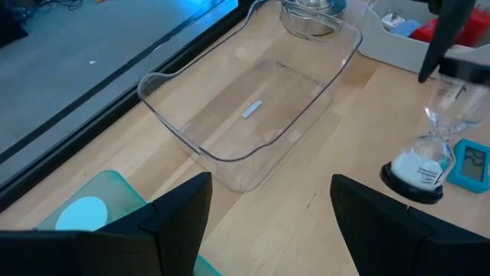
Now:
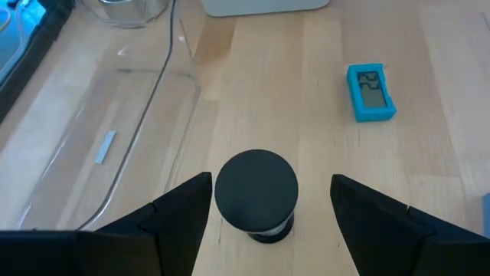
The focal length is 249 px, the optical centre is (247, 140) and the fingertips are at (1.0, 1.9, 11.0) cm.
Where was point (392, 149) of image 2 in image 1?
[471, 215]
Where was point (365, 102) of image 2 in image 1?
[463, 170]
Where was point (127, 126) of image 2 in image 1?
[270, 102]
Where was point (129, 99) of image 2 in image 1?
[277, 84]
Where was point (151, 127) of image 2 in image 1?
[285, 109]
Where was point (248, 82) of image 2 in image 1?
[370, 114]
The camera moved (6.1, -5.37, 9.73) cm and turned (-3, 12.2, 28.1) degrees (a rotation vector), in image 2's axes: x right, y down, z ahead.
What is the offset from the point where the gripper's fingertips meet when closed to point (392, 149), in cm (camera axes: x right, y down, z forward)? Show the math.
In image 1: (471, 215)
Lens distortion: small
Without the rotation = (471, 215) rotated by (3, -12.2, -28.1) degrees = (394, 106)
Parallax in y = 106 - 149 = -43 px
Pixels from centre = 106 - 140 = -34 px
Depth = (focal length · move down - pixels from centre · move ahead) / parallax = (249 · (-5.37) - (-34) · 9.73) / (-43) = (-1337.13 - (-330.82)) / (-43) = -1006.31 / (-43) = 23.4 cm
Right of the camera ≈ 13.8 cm
Down from the camera ≈ 0.8 cm
From the fingertips = (right, down, depth) - fingertips = (13.8, 0.8, 23.4) - (1.0, 1.9, 11.0) = (12.8, -1.1, 12.4) cm
Would the fingertips close on that exact spot? no
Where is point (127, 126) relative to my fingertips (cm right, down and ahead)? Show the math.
In image 1: (270, 102)
Lens distortion: small
Without the rotation = (270, 102) rotated by (3, -12.2, -28.1) degrees = (195, 95)
Parallax in x = 195 - 127 = 68 px
Pixels from centre = 195 - 247 = -52 px
Depth = (focal length · move right - pixels from centre · move ahead) / parallax = (249 · 6.1 - (-52) · 9.73) / 68 = (1518.9 - (-505.96)) / 68 = 2024.86 / 68 = 29.8 cm
Right of the camera = (x - centre x) · depth / focal length = (127 - 247) · 29.8 / 249 = -14.4 cm
Down from the camera = (y - centre y) · depth / focal length = (126 - 140) · 29.8 / 249 = -1.7 cm
From the fingertips = (right, down, depth) - fingertips = (-14.4, -1.7, 29.8) - (1.0, 1.9, 11.0) = (-15.4, -3.6, 18.8) cm
Would the fingertips close on that exact spot? no
